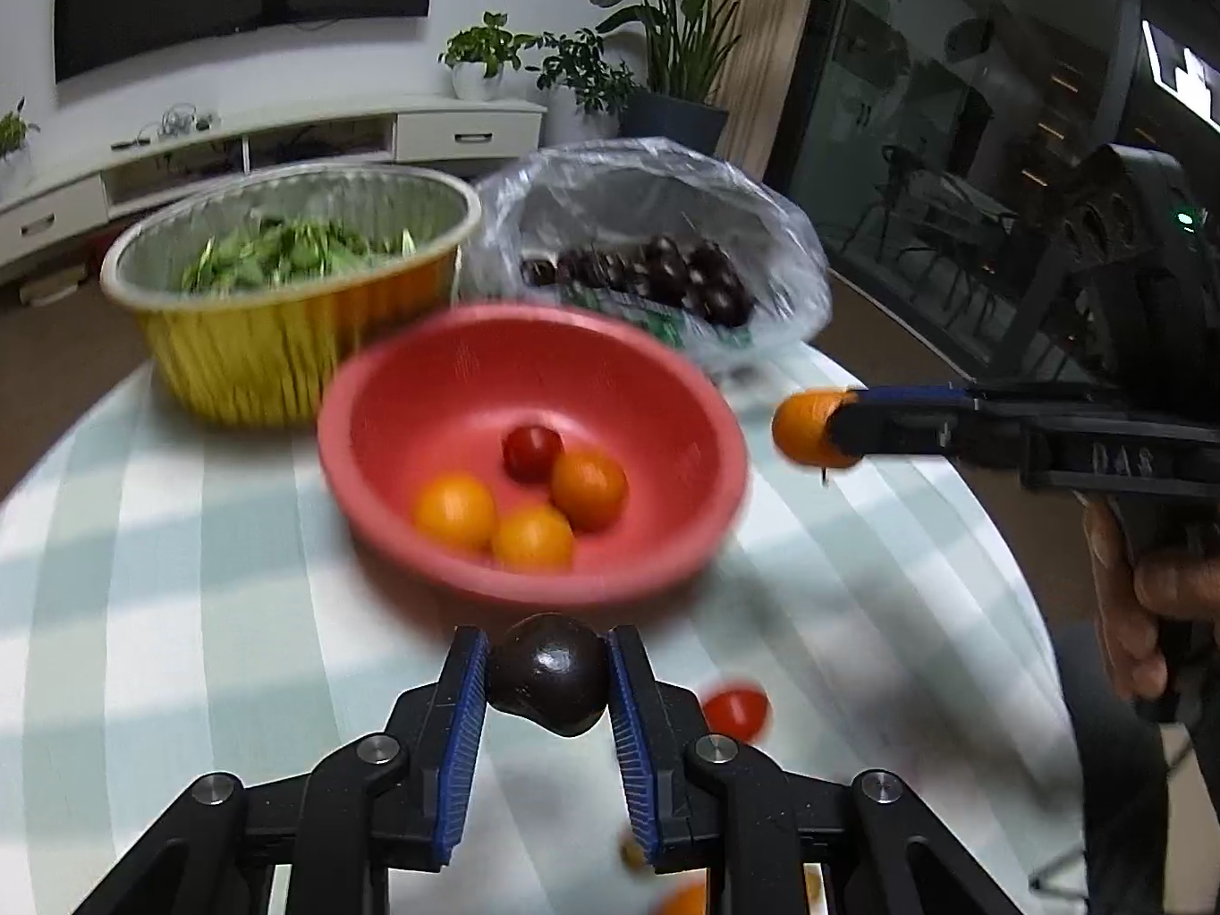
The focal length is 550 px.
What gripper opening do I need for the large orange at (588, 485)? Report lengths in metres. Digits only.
0.037

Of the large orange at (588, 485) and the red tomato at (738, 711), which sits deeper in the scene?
large orange

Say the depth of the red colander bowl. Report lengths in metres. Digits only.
0.293

